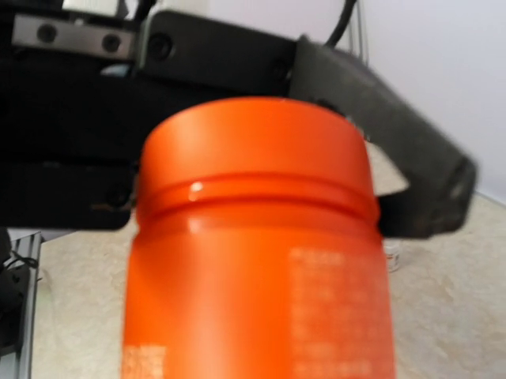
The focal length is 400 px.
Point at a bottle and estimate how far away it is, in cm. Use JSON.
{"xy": [257, 280], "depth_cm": 5.3}
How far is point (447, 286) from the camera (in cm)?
45.6
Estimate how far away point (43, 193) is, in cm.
10.5
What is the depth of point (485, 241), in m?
0.51
